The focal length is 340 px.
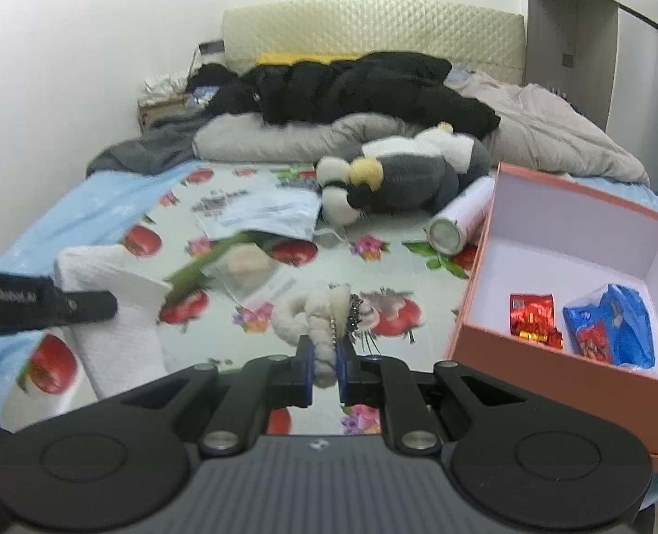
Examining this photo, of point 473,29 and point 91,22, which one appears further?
point 473,29

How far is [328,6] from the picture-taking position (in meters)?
1.497

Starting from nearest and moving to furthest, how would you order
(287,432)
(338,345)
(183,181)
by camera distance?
(338,345) → (287,432) → (183,181)

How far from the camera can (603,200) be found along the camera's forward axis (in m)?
0.357

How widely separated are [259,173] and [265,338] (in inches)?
17.03

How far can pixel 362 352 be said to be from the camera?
0.332 m

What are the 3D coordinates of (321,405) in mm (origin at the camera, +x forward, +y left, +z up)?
(284, 6, -123)

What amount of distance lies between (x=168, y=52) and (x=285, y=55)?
0.730 metres

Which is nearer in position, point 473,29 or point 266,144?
point 266,144

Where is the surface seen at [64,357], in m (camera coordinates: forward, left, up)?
(0.286, 0.297, -0.104)

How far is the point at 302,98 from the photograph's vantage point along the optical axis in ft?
2.410

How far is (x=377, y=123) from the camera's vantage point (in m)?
0.673

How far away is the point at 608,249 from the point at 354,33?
5.854ft

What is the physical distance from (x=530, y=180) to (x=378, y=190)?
0.725ft

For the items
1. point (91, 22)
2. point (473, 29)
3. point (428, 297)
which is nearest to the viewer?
point (428, 297)

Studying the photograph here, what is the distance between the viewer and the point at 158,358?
207 millimetres

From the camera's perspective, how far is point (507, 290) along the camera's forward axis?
0.384 m

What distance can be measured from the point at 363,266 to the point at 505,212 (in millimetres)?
229

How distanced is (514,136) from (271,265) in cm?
62.9

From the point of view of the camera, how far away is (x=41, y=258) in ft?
1.561

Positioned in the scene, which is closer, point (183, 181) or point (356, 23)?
point (183, 181)

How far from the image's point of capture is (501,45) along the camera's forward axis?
1.478 meters

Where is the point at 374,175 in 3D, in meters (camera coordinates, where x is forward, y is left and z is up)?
(0.452, -0.063, 0.126)
